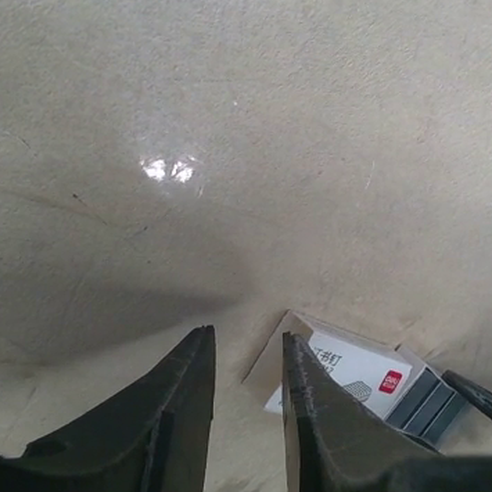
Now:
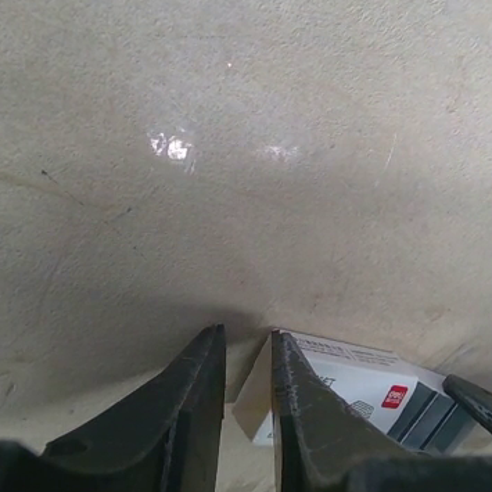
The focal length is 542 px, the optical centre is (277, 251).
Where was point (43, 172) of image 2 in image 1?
[74, 195]
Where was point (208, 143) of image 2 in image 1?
[215, 170]
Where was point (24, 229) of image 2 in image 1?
[55, 245]
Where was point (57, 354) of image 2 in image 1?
[77, 358]
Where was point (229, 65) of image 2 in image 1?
[234, 104]
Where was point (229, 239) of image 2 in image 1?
[230, 254]
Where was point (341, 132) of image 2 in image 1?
[328, 160]
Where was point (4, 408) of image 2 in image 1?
[27, 408]
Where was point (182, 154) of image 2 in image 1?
[192, 180]
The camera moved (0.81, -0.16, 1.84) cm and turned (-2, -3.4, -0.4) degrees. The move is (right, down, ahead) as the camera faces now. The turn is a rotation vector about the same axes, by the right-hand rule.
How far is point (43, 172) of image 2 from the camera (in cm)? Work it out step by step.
In image 1: (74, 195)
Lens distortion: small
Without the rotation = (74, 195) rotated by (2, 3.4, 0.4) degrees = (110, 176)
Shift in x = 110 - 43 = 67 px
Pixels from centre = 110 - 277 = -167 px
Depth = (focal length * move right - pixels from centre * move ahead) / shift = (542 * 0.81 - (-167) * 1.84) / 67 = (439.02 - (-307.28)) / 67 = 746.3 / 67 = 11.1 cm
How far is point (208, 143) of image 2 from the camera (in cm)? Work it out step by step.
In image 1: (215, 170)
Lens distortion: small
Without the rotation = (215, 170) rotated by (2, 3.4, 0.4) degrees = (248, 151)
Shift in x = 248 - 208 = 40 px
Pixels from centre = 248 - 277 = -29 px
Depth = (focal length * move right - pixels from centre * move ahead) / shift = (542 * 0.81 - (-29) * 1.84) / 40 = (439.02 - (-53.36)) / 40 = 492.38 / 40 = 12.3 cm
